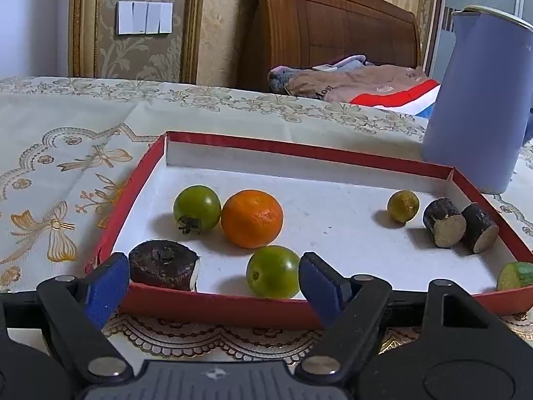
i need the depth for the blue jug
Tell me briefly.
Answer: Around 356 mm.
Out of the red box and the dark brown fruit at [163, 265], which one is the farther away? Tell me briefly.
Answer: The red box is the more distant one.
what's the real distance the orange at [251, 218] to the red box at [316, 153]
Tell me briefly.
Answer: Around 136 mm.
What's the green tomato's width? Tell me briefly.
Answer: Roughly 34 mm.
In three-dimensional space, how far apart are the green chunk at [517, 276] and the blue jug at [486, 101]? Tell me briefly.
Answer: Somewhere around 259 mm.
